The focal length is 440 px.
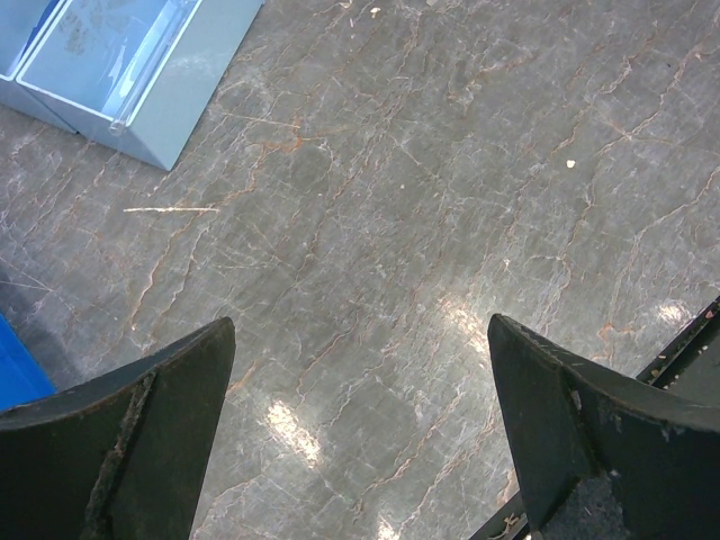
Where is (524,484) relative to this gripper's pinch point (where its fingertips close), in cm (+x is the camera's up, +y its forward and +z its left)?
(-3.9, -3.2, -4.4)

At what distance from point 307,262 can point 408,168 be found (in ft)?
0.349

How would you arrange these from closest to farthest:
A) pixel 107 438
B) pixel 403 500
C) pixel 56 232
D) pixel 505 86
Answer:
pixel 107 438, pixel 403 500, pixel 56 232, pixel 505 86

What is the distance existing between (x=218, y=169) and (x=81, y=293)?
0.131m

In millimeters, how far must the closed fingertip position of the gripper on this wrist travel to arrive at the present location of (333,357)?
168

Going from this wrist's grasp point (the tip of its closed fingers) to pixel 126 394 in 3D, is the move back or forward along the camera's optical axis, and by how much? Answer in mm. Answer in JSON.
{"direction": "back", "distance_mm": 65}

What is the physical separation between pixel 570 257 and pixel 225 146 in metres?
0.275

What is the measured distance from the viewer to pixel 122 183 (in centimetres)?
32.5

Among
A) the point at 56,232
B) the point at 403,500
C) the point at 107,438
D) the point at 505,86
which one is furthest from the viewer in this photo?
the point at 505,86

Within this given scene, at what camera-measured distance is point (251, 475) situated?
29.4 cm

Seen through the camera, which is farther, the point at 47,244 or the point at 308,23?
the point at 308,23

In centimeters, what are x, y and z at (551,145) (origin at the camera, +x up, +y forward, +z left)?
(10.0, 34.9, -14.7)

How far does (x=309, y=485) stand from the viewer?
0.295 meters

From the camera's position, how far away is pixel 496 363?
0.463 feet

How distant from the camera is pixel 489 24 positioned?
14.43 inches

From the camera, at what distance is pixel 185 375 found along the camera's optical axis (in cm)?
10.9

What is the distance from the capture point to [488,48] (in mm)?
362

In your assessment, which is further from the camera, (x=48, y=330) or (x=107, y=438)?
(x=48, y=330)

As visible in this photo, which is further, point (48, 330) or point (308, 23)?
point (308, 23)

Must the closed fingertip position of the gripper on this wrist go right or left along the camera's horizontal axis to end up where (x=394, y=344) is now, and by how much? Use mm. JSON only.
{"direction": "right", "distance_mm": 21}

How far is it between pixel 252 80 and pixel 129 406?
0.319 m

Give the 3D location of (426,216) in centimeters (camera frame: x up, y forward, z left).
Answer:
(4.1, 33.3, -4.5)

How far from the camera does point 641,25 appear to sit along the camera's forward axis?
1.228 feet

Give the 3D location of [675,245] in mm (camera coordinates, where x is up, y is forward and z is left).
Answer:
(20, 339, -240)

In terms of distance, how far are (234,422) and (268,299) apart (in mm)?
87

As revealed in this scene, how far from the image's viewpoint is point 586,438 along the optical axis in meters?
0.084

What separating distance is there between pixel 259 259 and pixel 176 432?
22.5cm
